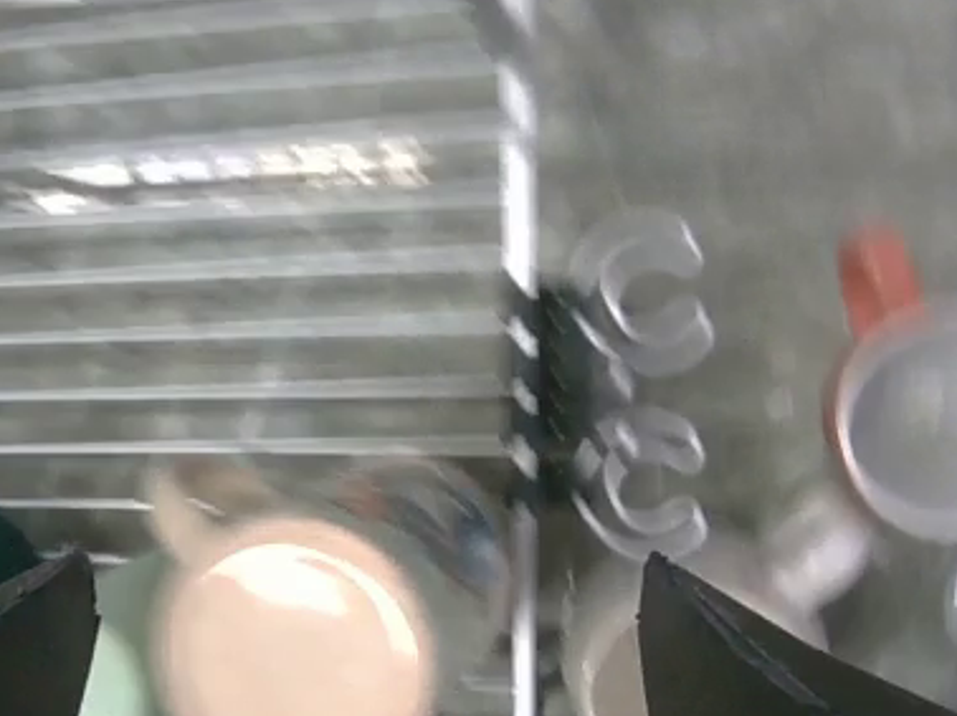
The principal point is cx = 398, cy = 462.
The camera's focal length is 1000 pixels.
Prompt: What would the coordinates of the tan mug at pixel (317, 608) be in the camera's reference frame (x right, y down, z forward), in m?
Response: (-0.020, 0.036, 0.251)

